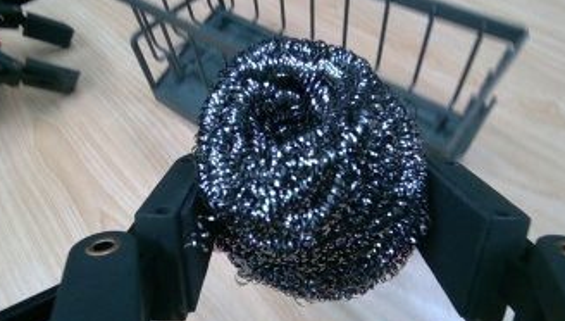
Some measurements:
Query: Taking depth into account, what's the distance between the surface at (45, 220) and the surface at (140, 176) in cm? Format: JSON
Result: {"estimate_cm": 6.9}
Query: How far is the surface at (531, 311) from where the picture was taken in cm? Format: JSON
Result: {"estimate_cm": 6.5}
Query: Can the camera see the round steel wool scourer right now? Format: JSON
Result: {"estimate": true}
